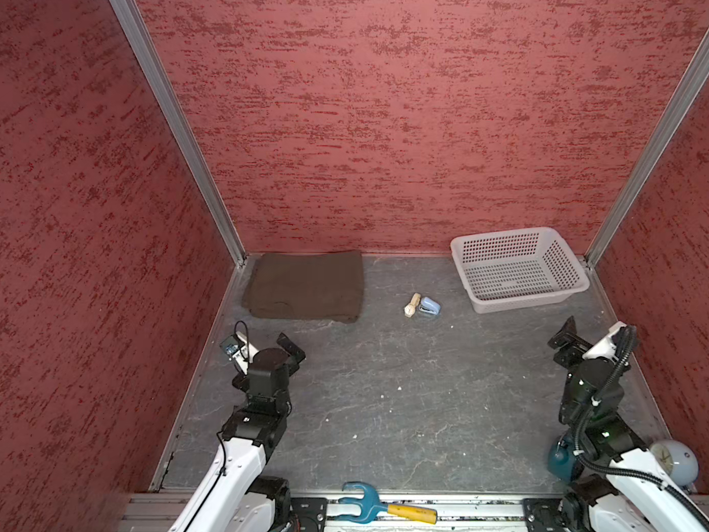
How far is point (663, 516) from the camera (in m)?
0.493
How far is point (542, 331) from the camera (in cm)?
106.3
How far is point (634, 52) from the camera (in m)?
0.803
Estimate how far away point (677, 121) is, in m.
0.898
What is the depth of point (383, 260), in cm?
123.5
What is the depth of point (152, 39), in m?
0.789
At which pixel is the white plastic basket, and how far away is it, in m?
(536, 263), 1.214 m
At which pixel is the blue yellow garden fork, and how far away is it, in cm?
(374, 509), 74.8 cm
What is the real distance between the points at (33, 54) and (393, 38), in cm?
60.6
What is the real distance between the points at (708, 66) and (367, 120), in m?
0.763
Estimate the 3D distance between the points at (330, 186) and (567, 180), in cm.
67.8
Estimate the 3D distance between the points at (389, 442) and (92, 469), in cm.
56.9
